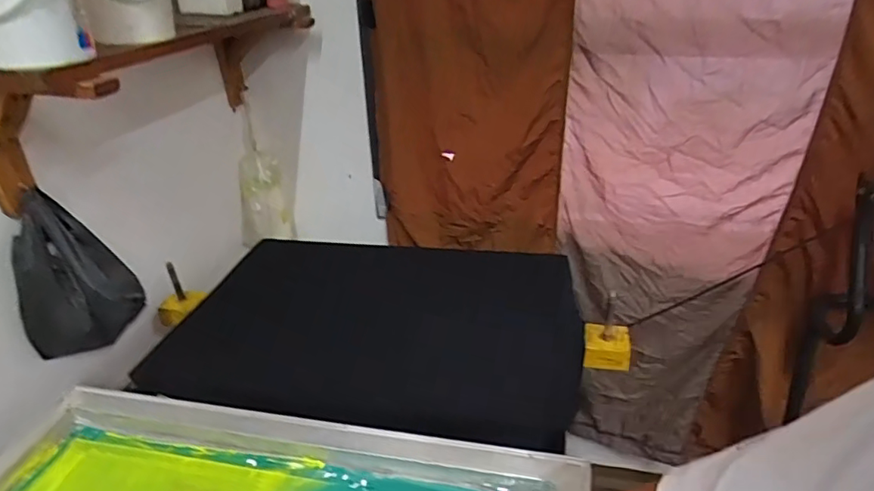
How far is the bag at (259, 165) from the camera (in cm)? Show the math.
Edge pixels: (243, 92), (260, 241)
Real size ≈ 35.1 cm
Size in pixels = sqrt((260 - 243)^2 + (241 - 92)^2) = 150 px
Focal length ≈ 540 px
Depth = focal length * real size / size in pixels = 540 * 35.1 / 150 = 126.4 cm
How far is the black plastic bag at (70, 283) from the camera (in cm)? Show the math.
Edge pixels: (43, 191), (43, 359)
Real size ≈ 24.0 cm
Size in pixels = 359 - 191 = 168 px
Depth = focal length * real size / size in pixels = 540 * 24.0 / 168 = 77.1 cm
